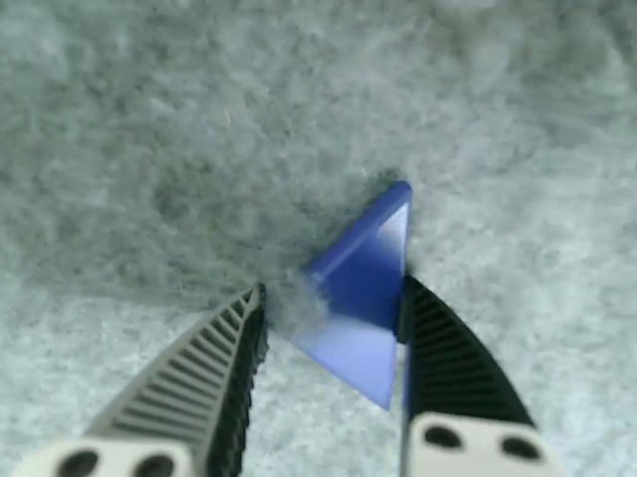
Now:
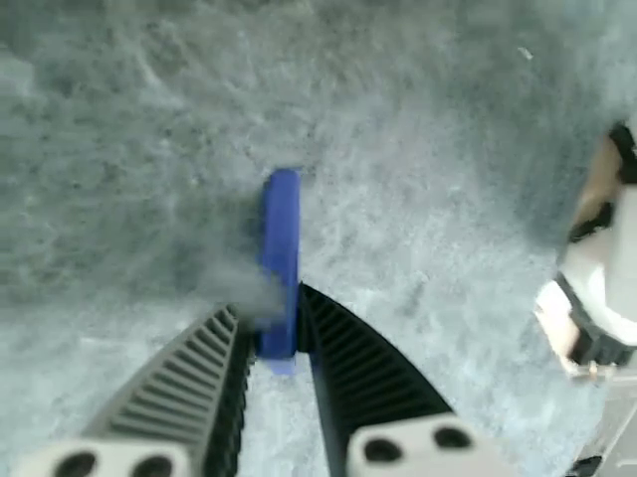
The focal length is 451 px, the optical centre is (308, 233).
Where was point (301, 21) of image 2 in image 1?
out of view
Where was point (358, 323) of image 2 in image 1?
on the gripper
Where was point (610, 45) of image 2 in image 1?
out of view
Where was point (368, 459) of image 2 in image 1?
on the gripper
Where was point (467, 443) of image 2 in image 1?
on the gripper
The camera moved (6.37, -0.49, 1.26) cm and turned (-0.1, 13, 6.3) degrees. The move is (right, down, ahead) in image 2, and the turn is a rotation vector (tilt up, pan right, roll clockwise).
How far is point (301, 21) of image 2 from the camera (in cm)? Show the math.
Match in image 1: out of view, so can't triangulate
Depth ≈ 10.6 cm
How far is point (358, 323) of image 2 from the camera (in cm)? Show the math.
Match in image 1: it moves with the camera, so can't triangulate
Depth ≈ 10.9 cm
